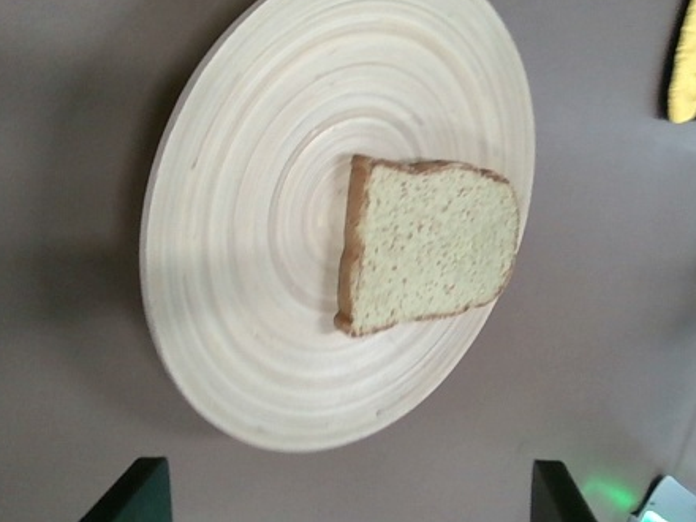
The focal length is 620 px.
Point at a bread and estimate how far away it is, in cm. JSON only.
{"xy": [432, 226], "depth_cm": 41.7}
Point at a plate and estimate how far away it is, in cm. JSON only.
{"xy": [375, 56], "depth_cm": 35.5}
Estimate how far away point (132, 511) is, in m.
0.128
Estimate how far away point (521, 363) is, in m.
0.651
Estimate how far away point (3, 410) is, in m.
0.289
